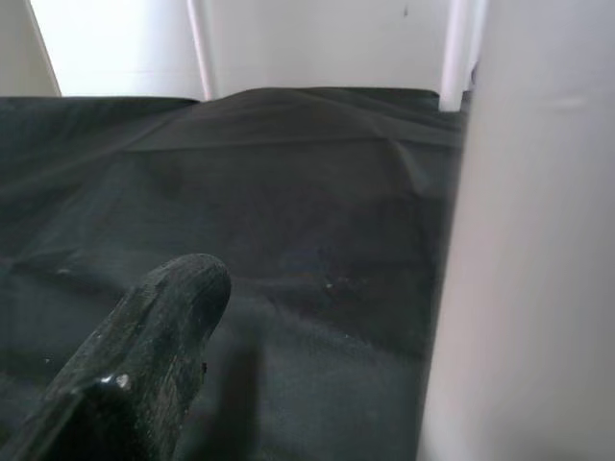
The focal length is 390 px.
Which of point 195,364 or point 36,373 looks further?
point 36,373

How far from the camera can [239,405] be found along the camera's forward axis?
0.399 feet

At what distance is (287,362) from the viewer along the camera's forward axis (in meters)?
0.135

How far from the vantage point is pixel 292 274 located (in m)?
0.179

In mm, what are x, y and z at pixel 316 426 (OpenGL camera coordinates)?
(3, -60, -115)

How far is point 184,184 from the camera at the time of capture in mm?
262

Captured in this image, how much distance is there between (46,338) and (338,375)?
0.360 feet

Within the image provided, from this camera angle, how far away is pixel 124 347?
6.3 cm

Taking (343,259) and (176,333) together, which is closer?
(176,333)

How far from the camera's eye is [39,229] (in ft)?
0.705

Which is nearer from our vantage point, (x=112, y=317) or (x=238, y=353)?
(x=112, y=317)

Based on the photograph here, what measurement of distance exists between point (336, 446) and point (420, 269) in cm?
9.6

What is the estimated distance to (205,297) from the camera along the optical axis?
0.280ft

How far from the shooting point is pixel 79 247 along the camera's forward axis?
0.654ft

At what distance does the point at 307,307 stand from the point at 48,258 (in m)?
0.132

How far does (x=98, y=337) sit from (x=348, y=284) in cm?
12.0

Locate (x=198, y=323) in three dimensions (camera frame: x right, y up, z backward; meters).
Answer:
(-0.022, -0.020, -0.079)

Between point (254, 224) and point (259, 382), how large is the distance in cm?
10.4

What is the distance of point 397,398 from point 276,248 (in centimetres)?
9.6

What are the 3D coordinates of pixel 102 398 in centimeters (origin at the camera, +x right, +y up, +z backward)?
(-3.0, -2.6, -5.7)

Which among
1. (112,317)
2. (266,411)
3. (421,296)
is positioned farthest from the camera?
(421,296)

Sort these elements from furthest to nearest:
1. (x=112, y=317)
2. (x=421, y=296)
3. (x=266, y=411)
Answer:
(x=421, y=296) > (x=266, y=411) > (x=112, y=317)

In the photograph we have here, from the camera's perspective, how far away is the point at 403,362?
135 millimetres
